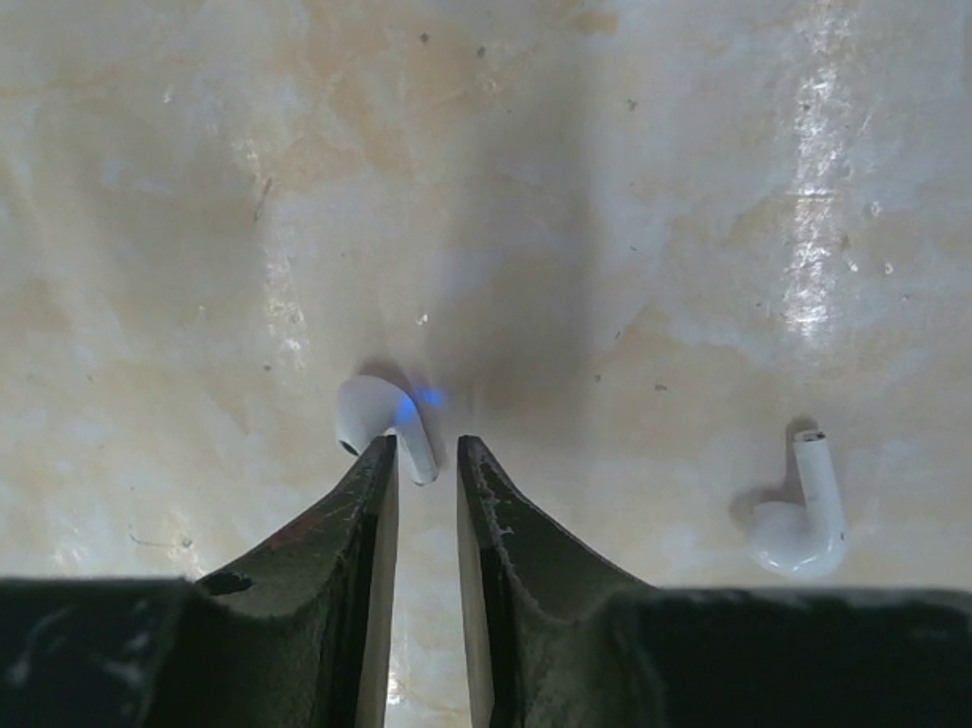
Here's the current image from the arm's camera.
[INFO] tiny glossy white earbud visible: True.
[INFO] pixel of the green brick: No green brick in view.
